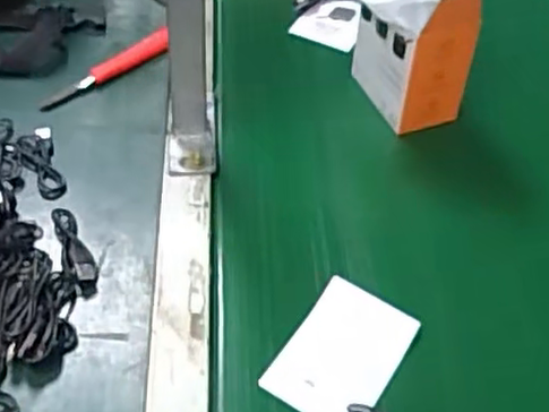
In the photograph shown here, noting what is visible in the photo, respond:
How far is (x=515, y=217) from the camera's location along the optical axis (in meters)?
0.770

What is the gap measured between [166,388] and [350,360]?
0.405 ft

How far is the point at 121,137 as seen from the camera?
654mm

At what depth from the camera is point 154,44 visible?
73.7 cm

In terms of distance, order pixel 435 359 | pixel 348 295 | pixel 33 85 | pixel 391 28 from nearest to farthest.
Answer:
1. pixel 348 295
2. pixel 391 28
3. pixel 33 85
4. pixel 435 359

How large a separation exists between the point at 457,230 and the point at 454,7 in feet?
0.910

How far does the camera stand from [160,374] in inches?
19.78

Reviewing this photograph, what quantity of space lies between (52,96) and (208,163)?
174 millimetres

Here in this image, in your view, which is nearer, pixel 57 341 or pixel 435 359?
pixel 57 341

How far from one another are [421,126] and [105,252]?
30.5 centimetres

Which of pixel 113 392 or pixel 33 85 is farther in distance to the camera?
pixel 33 85

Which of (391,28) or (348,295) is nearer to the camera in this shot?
(348,295)

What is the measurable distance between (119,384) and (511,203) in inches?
18.01

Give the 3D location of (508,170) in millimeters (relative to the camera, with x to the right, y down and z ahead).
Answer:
(247, -38, 789)

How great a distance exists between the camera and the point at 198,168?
0.628 m

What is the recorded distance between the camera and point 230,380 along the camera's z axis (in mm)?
509

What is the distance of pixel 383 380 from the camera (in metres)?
0.514

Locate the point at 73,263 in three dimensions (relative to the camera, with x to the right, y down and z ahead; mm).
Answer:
(-146, 40, 550)

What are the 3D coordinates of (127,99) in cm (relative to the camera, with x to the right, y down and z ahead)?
(-13.7, -10.0, 69.4)

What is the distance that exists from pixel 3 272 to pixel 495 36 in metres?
0.667

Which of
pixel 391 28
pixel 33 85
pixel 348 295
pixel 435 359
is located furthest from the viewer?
pixel 435 359

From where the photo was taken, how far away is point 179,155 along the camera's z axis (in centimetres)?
64.0

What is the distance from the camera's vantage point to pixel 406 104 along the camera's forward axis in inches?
26.30
